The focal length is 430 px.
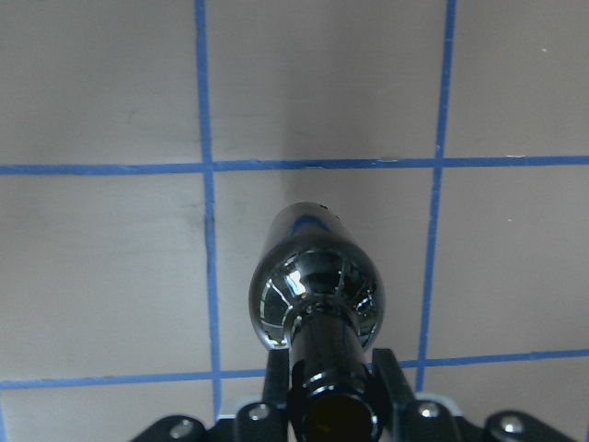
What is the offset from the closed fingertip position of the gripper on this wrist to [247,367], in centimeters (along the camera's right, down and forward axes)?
(-7.1, 11.2, 33.0)

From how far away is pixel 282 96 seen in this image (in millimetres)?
424

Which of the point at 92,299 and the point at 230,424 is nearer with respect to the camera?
the point at 230,424

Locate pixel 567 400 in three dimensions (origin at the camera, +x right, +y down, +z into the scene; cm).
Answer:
(34.6, 23.2, 54.4)

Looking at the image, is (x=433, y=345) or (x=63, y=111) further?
(x=433, y=345)

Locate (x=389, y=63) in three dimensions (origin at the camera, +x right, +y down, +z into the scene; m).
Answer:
(0.091, -0.157, 0.426)

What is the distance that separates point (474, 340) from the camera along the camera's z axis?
1.674 feet

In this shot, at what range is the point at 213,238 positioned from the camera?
45.1 cm

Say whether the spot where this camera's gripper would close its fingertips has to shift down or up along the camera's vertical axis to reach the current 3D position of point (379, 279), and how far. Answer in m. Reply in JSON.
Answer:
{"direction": "up", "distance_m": 0.027}

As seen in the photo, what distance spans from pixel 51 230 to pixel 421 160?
1.277 ft

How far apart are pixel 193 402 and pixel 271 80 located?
371mm

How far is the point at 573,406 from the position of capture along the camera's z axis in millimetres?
548

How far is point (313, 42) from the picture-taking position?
415 millimetres

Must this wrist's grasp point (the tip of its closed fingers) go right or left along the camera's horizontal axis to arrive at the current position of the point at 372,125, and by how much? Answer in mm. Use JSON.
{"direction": "right", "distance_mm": 64}

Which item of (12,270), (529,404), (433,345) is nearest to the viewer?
(12,270)

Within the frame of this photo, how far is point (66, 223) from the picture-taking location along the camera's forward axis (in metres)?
0.433

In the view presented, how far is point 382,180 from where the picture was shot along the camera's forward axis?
45.3 centimetres

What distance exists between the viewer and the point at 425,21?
42.0cm

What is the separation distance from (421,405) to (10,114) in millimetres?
449

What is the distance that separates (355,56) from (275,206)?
0.560 ft

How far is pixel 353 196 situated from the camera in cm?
45.5

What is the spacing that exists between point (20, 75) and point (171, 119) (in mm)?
142

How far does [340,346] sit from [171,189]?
0.323 meters

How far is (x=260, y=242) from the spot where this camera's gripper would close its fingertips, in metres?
0.303

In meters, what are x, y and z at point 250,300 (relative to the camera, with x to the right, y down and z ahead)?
(-0.026, 0.043, 0.228)

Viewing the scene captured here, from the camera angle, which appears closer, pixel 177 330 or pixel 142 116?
pixel 142 116

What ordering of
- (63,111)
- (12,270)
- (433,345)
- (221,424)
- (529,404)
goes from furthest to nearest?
(529,404) → (433,345) → (12,270) → (63,111) → (221,424)
